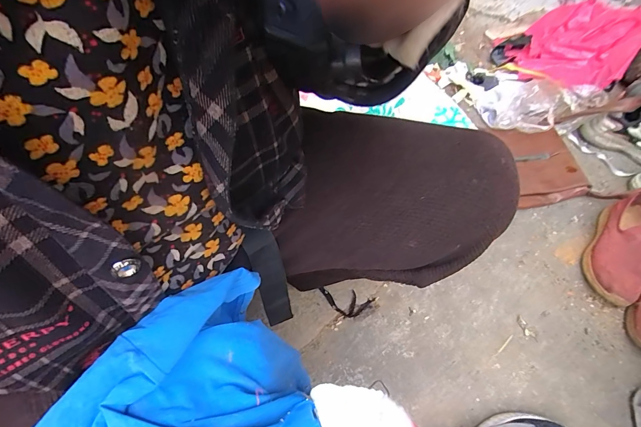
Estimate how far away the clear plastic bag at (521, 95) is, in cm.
80.6
